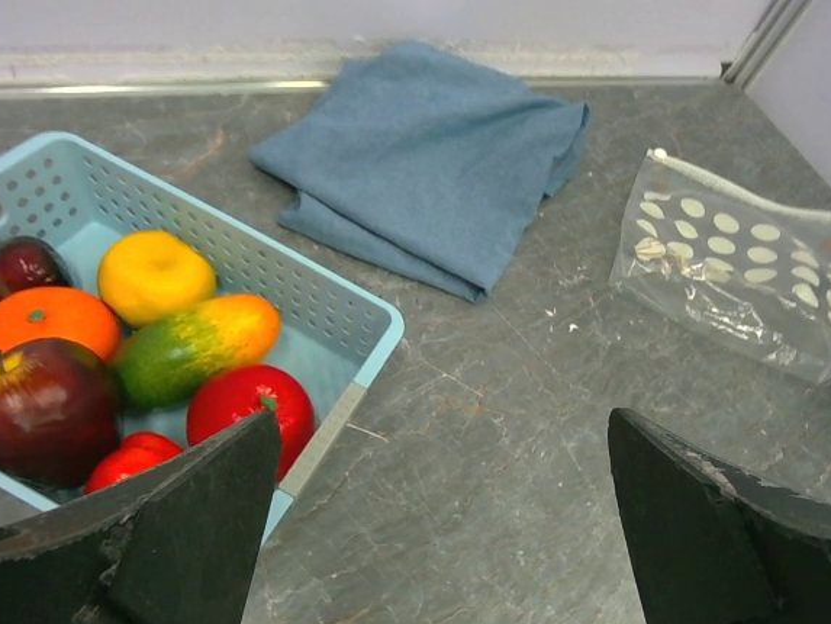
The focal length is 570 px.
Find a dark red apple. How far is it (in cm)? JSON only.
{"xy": [50, 407], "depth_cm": 29.4}
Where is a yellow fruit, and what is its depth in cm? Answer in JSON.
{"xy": [155, 276], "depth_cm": 38.2}
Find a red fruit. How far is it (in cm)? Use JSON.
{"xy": [240, 392], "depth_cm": 33.9}
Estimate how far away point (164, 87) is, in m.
0.564
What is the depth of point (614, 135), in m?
0.703
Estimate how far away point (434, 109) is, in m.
0.565
